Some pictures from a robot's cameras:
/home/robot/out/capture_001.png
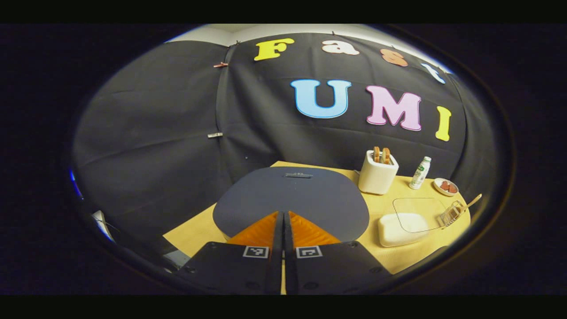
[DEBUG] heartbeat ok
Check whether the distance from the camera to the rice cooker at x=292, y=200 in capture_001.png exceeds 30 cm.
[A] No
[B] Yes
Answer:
A
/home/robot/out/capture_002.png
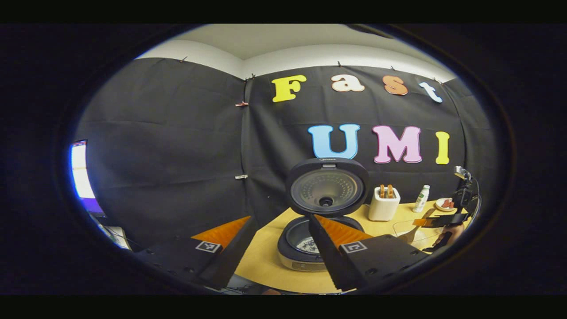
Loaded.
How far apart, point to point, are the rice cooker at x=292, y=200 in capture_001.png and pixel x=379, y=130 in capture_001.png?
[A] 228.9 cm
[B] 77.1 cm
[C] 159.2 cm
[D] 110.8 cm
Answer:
B
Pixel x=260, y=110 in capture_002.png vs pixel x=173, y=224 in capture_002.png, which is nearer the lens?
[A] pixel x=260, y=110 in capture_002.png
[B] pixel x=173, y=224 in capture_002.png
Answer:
B
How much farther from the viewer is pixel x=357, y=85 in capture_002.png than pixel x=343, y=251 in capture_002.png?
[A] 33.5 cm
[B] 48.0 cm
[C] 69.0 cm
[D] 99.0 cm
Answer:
C
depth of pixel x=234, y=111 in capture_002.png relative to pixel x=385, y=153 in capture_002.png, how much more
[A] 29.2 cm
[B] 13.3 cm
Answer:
A
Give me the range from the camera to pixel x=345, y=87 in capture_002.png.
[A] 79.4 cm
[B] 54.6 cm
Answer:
A
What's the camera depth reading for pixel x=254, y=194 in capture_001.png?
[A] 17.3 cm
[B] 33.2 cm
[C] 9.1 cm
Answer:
A
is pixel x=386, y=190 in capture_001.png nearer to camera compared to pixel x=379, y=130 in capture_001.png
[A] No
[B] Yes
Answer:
B
